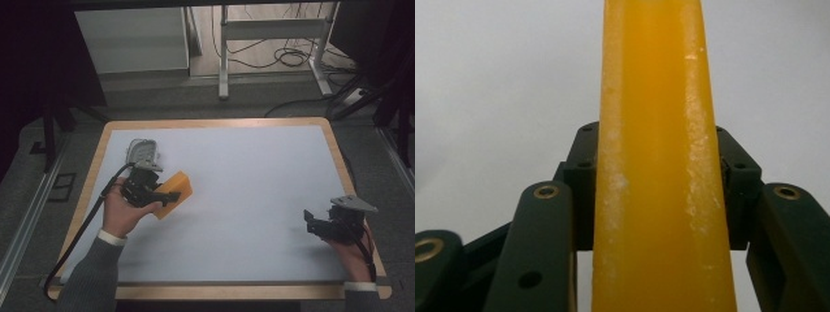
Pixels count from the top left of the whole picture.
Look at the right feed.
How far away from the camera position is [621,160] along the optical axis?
0.078m

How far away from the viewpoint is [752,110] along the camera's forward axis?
0.249m

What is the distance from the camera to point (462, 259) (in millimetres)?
62

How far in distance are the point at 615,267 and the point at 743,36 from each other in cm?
27.8

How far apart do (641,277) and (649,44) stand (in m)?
0.065

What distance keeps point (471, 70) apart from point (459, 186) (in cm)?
9.5

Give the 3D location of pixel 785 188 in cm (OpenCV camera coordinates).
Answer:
(4.3, 0.8, 7.6)

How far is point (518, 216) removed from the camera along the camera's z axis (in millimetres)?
68

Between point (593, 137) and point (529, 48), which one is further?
point (529, 48)

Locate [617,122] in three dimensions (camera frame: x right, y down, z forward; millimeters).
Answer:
(-1, -9, 82)

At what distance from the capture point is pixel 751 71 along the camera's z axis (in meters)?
0.263

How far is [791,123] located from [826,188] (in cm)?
5.9

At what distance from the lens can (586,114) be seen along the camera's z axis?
0.233 metres

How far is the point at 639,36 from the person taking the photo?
3.57 inches

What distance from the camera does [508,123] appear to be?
22.3 centimetres

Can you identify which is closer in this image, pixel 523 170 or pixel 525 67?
pixel 523 170

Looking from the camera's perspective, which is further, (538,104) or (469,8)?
(469,8)
